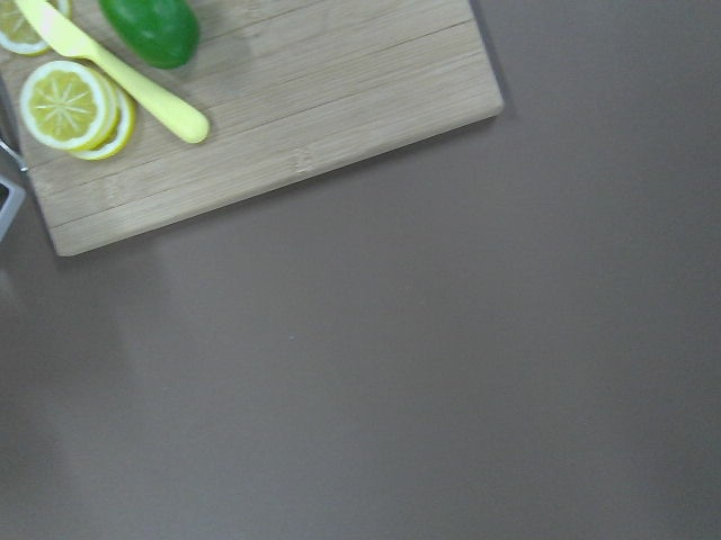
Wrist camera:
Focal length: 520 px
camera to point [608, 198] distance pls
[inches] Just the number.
14.7
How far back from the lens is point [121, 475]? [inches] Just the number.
15.1
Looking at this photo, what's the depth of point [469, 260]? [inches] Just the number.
14.8
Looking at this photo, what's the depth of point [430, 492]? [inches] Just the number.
15.0
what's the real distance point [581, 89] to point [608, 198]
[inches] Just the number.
3.1
